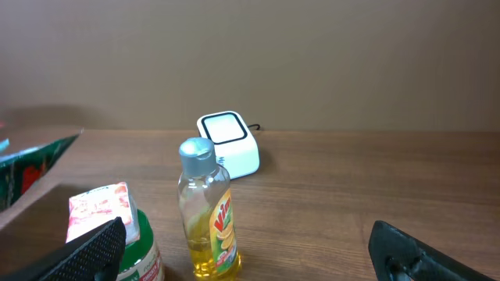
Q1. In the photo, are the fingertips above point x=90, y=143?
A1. No.

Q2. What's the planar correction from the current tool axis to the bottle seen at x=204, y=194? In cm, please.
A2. Left 3.9 centimeters, then down 6.8 centimeters.

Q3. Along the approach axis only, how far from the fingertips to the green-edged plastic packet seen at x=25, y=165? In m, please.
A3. 0.239 meters.

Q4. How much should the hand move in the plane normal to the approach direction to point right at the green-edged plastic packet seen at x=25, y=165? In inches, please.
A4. Left 12.6 inches, then down 4.4 inches.

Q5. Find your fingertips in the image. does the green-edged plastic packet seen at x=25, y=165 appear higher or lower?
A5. Higher.

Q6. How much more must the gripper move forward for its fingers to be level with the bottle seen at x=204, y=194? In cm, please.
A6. 11.4 centimeters.

